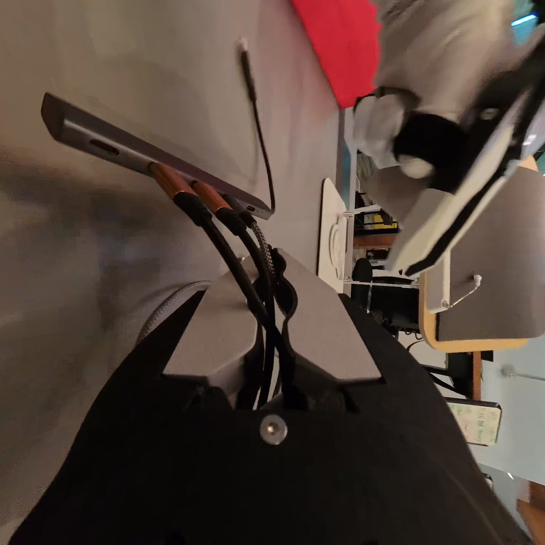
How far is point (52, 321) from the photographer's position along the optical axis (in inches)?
4.04

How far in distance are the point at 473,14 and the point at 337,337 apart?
185 millimetres

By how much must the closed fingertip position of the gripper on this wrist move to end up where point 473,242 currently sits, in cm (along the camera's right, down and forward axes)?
(31.3, -3.1, 20.4)

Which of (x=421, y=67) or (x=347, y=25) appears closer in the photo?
(x=421, y=67)

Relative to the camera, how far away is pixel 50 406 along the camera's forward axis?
0.336ft

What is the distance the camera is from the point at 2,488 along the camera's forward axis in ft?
0.297

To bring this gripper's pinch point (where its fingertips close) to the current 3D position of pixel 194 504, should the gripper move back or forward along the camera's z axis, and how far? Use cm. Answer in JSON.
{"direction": "back", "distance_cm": 11.3}

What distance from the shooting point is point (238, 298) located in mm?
92

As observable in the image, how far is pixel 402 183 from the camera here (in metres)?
0.149

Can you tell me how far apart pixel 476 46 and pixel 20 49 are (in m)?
0.215

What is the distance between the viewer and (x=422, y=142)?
5.14 inches

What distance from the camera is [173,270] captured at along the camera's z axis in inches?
6.10

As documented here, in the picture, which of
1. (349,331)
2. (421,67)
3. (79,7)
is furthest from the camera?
(421,67)

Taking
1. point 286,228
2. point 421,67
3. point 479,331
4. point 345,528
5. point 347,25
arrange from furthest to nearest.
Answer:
point 479,331
point 347,25
point 286,228
point 421,67
point 345,528

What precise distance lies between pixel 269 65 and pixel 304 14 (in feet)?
0.459

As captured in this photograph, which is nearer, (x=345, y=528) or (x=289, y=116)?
(x=345, y=528)

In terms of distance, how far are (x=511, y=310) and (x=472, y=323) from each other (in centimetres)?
8.9

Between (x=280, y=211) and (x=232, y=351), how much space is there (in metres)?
0.232

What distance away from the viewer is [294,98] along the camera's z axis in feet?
1.007

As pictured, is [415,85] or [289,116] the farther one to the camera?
[289,116]

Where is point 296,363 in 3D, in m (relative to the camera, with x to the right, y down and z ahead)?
(0.007, 0.028, 0.069)

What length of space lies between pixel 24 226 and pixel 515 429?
5.173 meters

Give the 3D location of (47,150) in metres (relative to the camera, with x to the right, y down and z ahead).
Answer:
(-0.099, -0.054, 0.101)

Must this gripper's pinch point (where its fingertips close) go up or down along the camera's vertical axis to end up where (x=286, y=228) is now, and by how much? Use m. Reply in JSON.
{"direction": "up", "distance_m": 0.041}

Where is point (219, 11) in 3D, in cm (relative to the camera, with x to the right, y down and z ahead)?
(-4.3, -21.5, 18.9)

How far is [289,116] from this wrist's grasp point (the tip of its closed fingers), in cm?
23.6

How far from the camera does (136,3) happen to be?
13.3 cm
